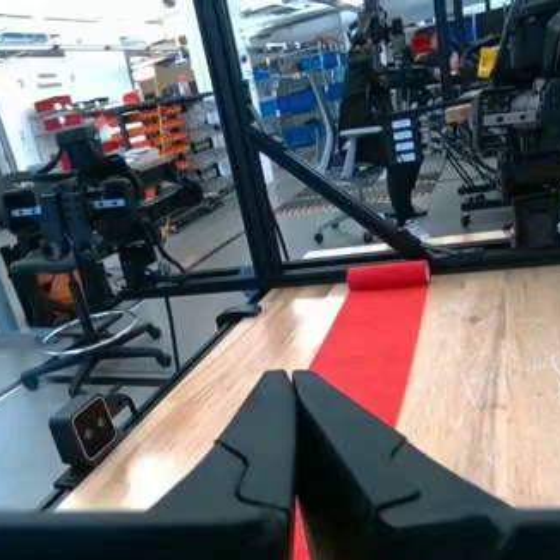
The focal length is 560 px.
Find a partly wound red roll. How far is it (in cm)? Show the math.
Location: (406, 273)
Opposite edges: (347, 280), (427, 272)
Size in the image = √((427 - 347)² + (280 - 272)²) = 80 px
True size ≈ 10.0 cm
Depth = focal length · true size / size in the image = 560 · 10.0 / 80 = 70.0 cm
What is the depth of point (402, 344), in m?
0.553
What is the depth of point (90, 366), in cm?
233.3
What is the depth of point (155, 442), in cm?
48.4
